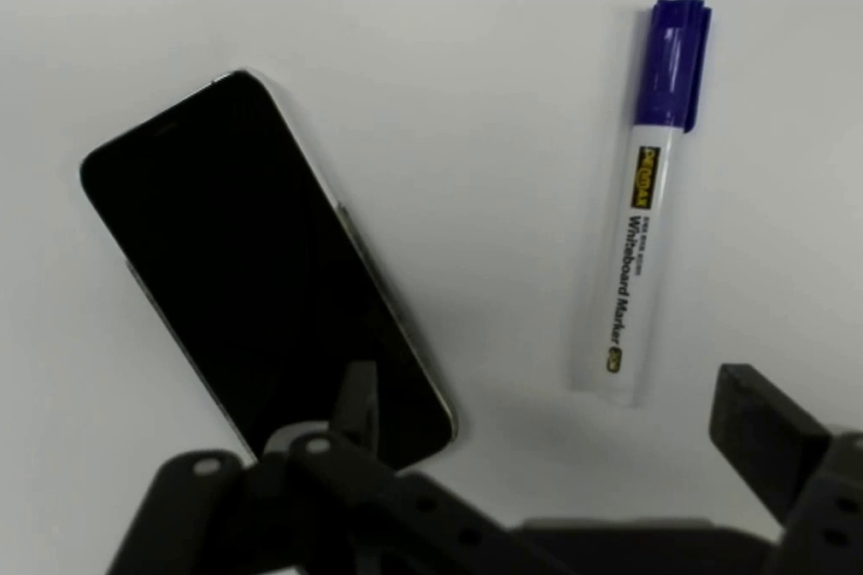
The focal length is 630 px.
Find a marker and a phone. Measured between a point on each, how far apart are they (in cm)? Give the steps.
Marker: at (648, 205), depth: about 20.5 cm
Phone: at (256, 264), depth: about 21.4 cm
Difference across the image: about 13.2 cm
Depth difference = 21.4 - 20.5 = 0.9 cm
Total distance = sqrt(difference across the image^2 + depth difference^2) = sqrt(13.2^2 + 0.9^2) = 13.2 cm
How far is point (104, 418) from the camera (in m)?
0.233
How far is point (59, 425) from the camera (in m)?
0.234
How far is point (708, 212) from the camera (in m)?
0.213
